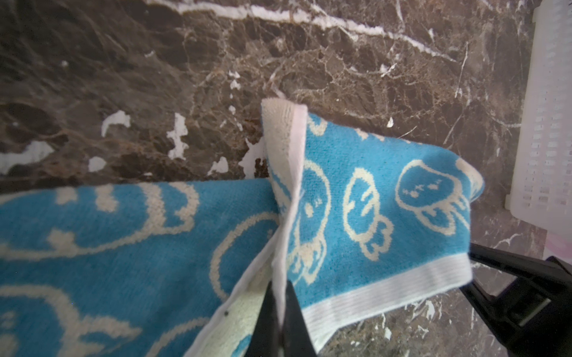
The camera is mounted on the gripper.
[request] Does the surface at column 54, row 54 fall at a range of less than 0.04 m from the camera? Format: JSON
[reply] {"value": false}
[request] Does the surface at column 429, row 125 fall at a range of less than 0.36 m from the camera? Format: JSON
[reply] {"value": true}
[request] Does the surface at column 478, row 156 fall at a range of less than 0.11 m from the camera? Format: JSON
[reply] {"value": false}
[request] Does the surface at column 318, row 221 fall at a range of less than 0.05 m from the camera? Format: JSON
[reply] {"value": false}
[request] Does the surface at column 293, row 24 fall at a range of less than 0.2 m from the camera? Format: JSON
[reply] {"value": true}
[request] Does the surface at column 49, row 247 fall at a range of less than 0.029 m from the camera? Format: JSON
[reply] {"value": false}
